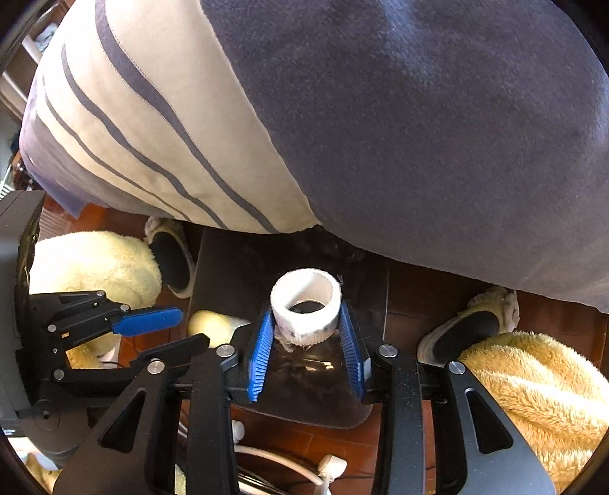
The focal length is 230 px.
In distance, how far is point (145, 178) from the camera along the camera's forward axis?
0.14m

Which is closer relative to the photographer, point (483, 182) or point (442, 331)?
point (483, 182)

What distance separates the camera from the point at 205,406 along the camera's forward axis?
0.05 m

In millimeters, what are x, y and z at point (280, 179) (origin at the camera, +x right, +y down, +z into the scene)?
(-12, -36, 116)

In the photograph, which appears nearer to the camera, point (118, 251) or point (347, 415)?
point (347, 415)

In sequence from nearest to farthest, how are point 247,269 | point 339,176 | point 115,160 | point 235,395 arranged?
point 235,395
point 339,176
point 115,160
point 247,269

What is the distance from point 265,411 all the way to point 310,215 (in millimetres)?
179

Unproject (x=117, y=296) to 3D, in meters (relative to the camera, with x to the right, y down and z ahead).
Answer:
(-0.295, 0.072, 0.278)

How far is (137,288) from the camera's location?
0.30 m

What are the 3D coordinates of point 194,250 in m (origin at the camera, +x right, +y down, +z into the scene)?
(-0.251, 0.001, 0.495)

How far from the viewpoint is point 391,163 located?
0.07 meters

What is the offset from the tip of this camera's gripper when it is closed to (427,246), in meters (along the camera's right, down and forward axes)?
(0.076, -0.039, 0.004)

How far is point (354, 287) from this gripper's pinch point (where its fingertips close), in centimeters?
8.1

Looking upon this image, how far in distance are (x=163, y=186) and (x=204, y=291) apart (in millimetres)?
114

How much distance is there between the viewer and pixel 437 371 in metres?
0.06

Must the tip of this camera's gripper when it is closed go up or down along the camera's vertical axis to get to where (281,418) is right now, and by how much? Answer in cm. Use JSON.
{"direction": "down", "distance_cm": 11.5}

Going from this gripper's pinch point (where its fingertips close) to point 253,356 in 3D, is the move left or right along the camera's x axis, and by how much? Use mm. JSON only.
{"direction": "left", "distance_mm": 19}

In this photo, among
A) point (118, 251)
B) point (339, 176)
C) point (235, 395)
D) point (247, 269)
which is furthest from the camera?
point (118, 251)

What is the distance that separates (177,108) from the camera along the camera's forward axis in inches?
2.77

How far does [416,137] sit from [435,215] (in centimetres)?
5.1

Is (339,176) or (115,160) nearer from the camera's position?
(339,176)

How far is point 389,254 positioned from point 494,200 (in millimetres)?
118

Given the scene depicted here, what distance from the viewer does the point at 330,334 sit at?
0.11m

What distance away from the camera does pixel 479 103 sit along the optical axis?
37 mm

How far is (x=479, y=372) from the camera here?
0.595 feet

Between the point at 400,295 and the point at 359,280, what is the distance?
234 mm

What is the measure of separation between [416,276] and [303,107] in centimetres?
39.5
